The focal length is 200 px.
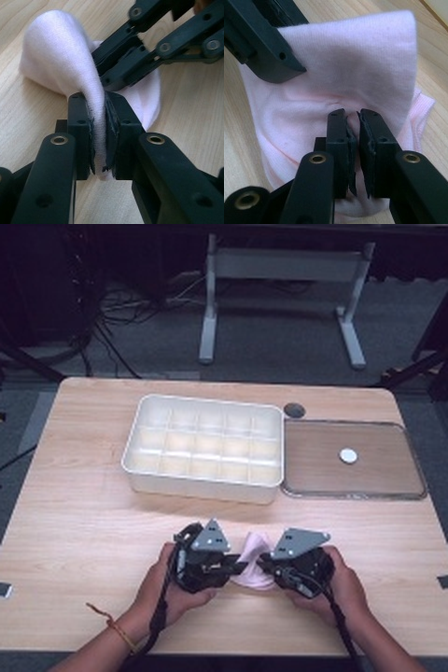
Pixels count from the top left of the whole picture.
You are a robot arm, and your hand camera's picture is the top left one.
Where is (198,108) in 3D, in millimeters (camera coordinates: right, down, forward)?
(68, -3, 174)

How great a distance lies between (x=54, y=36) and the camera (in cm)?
8.2

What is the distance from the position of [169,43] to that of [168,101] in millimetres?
61

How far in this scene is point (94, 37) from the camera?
0.609ft

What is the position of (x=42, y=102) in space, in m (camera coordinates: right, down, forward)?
(-0.049, -0.007, 0.138)

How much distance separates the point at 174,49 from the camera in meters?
0.12

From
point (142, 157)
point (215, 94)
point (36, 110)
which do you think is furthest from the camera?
point (215, 94)

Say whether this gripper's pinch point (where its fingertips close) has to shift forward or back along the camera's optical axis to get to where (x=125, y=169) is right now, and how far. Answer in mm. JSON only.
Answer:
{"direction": "back", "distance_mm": 38}

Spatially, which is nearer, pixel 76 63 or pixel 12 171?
pixel 76 63

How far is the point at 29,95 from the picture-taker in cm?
13.7

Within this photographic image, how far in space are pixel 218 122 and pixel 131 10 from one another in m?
0.11

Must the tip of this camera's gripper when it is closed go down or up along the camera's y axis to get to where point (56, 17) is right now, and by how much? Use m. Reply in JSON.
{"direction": "up", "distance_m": 0.042}

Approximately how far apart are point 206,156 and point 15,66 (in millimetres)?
154

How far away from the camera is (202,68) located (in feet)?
0.66

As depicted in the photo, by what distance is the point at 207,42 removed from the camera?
4.40 inches

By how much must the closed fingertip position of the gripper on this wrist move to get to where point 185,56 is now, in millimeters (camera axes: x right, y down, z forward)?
(49, -34, 11)

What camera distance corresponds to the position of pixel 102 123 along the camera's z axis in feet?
0.28

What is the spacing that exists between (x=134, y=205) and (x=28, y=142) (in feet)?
0.24

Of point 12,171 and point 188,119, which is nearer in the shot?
point 12,171

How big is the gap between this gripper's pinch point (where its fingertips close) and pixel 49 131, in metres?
0.04

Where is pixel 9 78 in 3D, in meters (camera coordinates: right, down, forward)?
(-0.075, -0.024, 0.139)

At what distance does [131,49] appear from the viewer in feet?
0.42

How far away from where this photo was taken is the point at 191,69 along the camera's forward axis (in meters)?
0.20

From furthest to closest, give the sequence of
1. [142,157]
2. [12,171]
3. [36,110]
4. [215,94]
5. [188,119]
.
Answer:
[215,94], [188,119], [36,110], [12,171], [142,157]

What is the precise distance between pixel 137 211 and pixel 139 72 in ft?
0.27

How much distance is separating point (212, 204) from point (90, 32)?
0.575ft
